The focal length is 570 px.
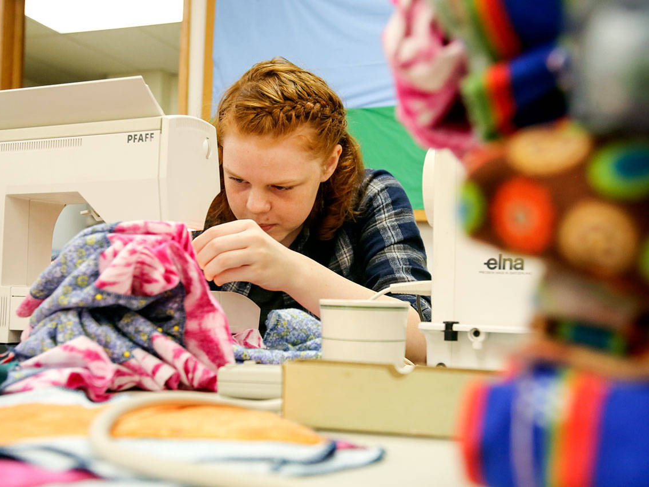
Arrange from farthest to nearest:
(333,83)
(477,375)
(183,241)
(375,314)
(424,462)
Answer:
(333,83)
(183,241)
(375,314)
(477,375)
(424,462)

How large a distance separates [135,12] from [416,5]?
2.97 metres

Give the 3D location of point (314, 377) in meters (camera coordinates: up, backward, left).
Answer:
(-0.09, -0.39, 0.01)

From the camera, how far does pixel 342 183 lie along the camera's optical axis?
4.39 feet

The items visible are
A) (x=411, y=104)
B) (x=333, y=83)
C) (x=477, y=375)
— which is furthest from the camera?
(x=333, y=83)

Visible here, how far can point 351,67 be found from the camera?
1.99 meters

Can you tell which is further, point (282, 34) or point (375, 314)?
point (282, 34)

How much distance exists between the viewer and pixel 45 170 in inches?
35.2

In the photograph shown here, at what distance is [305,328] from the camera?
66cm

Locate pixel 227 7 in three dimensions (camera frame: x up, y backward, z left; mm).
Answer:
(884, -2122, 364)

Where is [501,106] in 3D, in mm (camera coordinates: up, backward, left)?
(50, -207, -64)

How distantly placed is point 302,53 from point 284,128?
3.49ft

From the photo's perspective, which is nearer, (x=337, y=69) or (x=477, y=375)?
(x=477, y=375)

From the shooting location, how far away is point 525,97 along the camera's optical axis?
0.67 feet

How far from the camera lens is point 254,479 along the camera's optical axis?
0.23 m

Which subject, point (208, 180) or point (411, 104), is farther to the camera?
point (208, 180)

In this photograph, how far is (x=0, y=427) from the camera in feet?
1.06

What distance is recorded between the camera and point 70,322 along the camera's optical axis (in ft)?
1.67

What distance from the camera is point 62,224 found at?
2521 millimetres

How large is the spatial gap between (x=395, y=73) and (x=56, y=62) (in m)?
4.03

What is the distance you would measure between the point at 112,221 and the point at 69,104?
211 mm

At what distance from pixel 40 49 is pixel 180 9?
122 centimetres

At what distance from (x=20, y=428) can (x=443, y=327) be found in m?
0.42
